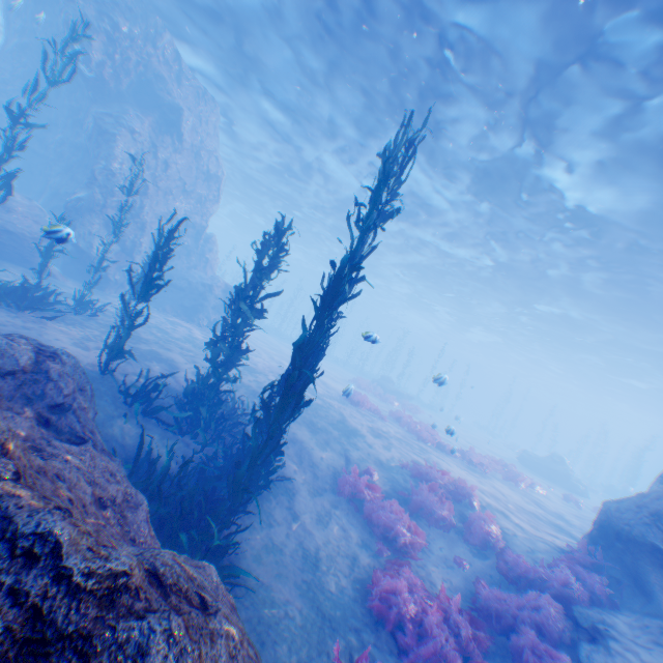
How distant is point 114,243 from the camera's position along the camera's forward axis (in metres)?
10.7

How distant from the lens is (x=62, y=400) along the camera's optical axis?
4766 mm

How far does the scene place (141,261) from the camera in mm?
17375

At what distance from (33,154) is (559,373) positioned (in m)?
62.2

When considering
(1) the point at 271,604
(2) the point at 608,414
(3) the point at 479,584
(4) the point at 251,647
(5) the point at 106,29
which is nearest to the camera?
(4) the point at 251,647

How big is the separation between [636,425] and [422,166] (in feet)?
251

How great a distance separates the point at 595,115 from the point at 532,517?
1386 centimetres

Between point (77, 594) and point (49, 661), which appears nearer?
point (49, 661)

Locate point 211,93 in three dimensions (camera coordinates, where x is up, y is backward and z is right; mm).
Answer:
(13940, -19438, -7016)

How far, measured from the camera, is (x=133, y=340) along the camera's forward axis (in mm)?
11023

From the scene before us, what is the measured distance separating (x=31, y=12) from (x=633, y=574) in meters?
30.6

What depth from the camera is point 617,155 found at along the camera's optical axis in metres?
11.4

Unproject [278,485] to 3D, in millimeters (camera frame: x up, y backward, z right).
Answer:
(-3941, -8492, -1367)

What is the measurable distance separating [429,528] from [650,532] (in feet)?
16.6

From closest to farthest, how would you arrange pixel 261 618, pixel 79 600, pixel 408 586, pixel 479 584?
pixel 79 600 → pixel 261 618 → pixel 408 586 → pixel 479 584

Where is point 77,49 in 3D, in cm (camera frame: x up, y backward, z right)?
(1177, -1382, -1060)

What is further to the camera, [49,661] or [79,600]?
[79,600]

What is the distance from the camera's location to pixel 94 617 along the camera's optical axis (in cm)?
203

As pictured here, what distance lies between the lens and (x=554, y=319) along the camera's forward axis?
29328 millimetres

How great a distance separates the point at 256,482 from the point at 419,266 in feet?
95.1

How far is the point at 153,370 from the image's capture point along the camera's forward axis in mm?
9586

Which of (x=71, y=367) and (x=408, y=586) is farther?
(x=408, y=586)

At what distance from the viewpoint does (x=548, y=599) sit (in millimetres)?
7195
